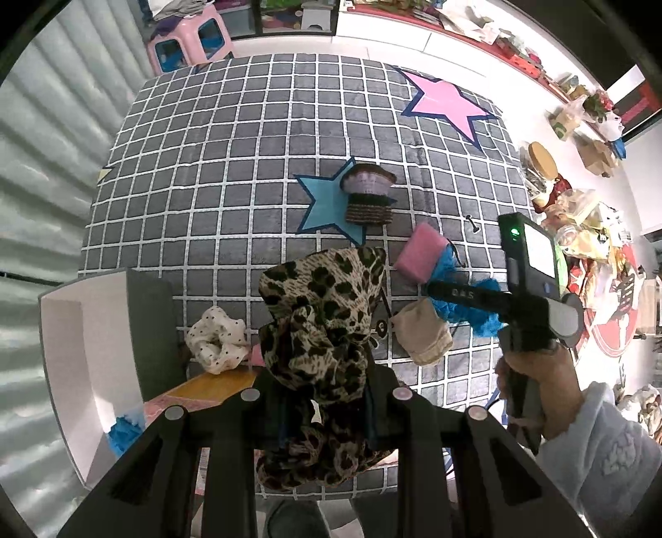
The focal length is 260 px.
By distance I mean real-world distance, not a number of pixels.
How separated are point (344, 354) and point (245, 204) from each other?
27.8 cm

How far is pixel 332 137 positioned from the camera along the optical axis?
328 mm

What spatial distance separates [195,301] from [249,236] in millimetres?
106

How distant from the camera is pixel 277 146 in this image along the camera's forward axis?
32.2 centimetres

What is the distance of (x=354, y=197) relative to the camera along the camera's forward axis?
284 mm

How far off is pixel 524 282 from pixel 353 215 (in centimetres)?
19.6

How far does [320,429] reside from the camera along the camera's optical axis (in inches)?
3.36

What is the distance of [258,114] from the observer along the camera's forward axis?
0.327 meters

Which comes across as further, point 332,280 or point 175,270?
point 175,270

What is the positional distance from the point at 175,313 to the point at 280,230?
0.564 feet

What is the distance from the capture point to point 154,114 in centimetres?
31.2

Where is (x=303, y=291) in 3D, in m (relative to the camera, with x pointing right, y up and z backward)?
(-0.008, -0.003, -0.089)

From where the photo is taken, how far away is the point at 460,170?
0.341m

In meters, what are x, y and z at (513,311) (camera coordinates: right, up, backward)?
(0.146, -0.023, -0.157)

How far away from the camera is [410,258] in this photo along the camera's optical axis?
0.293m

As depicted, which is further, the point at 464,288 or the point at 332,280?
the point at 464,288

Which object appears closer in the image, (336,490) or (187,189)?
(336,490)
